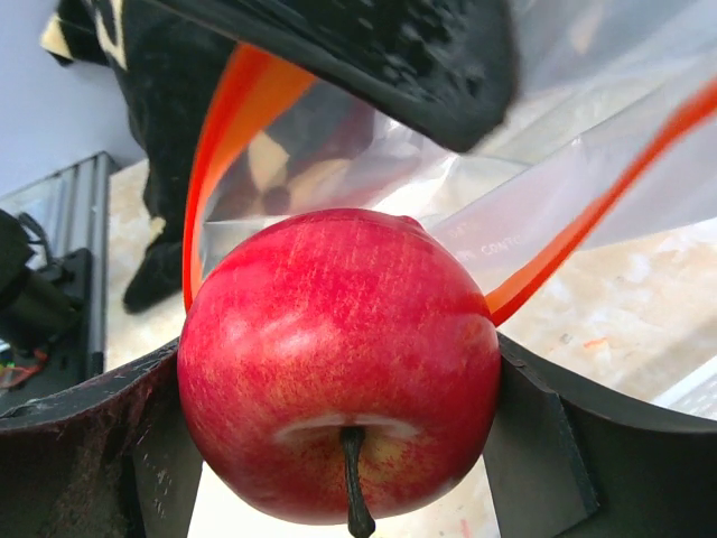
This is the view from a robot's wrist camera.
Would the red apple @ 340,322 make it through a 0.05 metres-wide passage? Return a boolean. false
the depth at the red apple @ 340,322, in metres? ~0.082 metres
